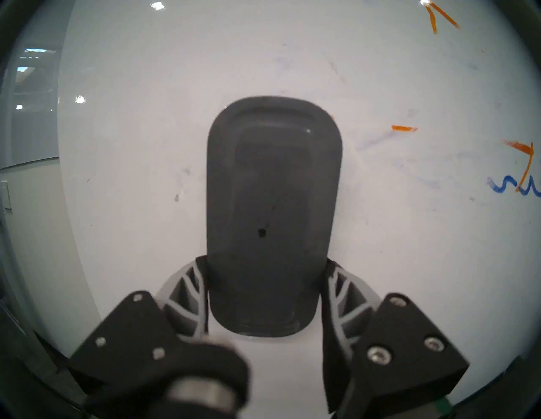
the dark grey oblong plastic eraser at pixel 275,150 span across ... 2.4 inches
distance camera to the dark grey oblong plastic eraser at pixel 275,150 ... 3.4 inches
